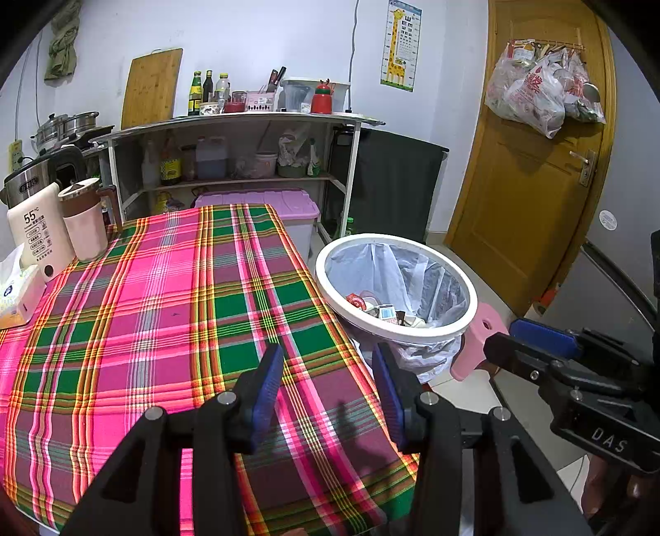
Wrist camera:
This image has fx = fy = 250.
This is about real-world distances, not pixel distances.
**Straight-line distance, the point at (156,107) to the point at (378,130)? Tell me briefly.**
approx 1167 mm

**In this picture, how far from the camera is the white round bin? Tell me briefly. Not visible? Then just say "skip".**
Somewhere near 261 mm.

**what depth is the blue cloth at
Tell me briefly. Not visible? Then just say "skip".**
skip

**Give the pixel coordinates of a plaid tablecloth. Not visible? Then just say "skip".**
(165,309)

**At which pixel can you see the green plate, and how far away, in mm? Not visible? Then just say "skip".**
skip

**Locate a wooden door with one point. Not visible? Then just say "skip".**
(532,186)

